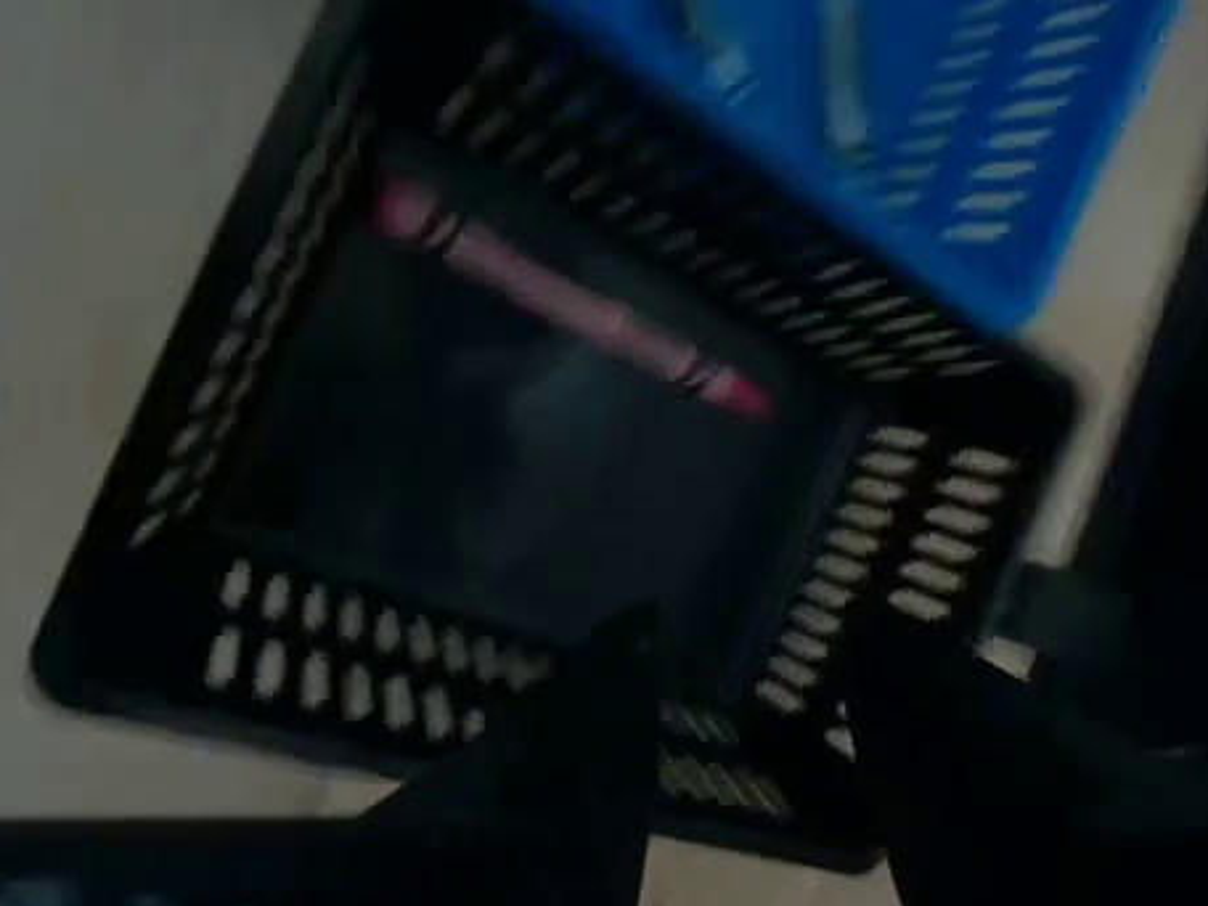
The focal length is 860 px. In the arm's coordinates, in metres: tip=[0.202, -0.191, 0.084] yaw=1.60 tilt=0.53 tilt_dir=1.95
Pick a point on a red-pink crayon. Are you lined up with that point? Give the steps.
Red-pink crayon: at (414, 221)
Where the gripper would land: (536, 512)
Gap right in the picture ≈ -0.023 m
Gap up in the picture ≈ 0.059 m
Picture right, in the arm's axes = (cos(yaw), sin(yaw)) = (cos(1.60), sin(1.60)) = (-0.029, 1.000)
Picture up, in the arm's axes = (-sin(yaw), cos(yaw)) = (-1.000, -0.029)
Move = gap right × picture right + gap up × picture up = -0.023 × (-0.029, 1.000) + 0.059 × (-1.000, -0.029) = (-0.058, -0.025) m
Target = tip + move = (0.202, -0.191) + (-0.058, -0.025) = (0.144, -0.216) m
Distance to move = √((-0.058)² + (-0.025)²) = 0.063 m
Lined up (within 0.02 m)? 0.063 ≥ 0.02, so no
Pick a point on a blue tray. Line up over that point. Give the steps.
Blue tray: at (997, 78)
Where the gripper would land: (536, 512)
Gap right in the picture ≈ 0.095 m
Gap up in the picture ≈ 0.091 m
Picture right, in the arm's axes = (cos(yaw), sin(yaw)) = (cos(1.60), sin(1.60)) = (-0.029, 1.000)
Picture up, in the arm's axes = (-sin(yaw), cos(yaw)) = (-1.000, -0.029)
Move = gap right × picture right + gap up × picture up = 0.095 × (-0.029, 1.000) + 0.091 × (-1.000, -0.029) = (-0.094, 0.092) m
Target = tip + move = (0.202, -0.191) + (-0.094, 0.092) = (0.108, -0.099) m
Distance to move = √((-0.094)² + 0.092²) = 0.132 m
Lined up already (within 0.02 m)? 0.132 ≥ 0.02, so no
